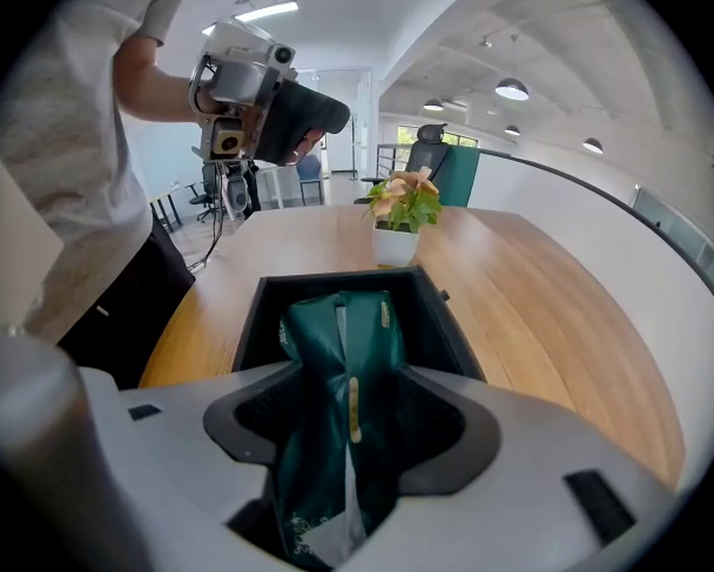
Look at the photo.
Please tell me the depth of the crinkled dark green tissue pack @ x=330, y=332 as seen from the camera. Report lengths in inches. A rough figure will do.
4 in.

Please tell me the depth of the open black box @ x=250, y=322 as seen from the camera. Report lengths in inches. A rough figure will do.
4 in.

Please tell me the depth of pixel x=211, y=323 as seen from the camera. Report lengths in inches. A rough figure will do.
8 in.

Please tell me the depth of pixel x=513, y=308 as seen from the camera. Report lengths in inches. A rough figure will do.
9 in.

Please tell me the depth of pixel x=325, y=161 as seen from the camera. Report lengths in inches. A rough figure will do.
145 in.

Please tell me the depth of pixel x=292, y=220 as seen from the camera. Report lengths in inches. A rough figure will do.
17 in.

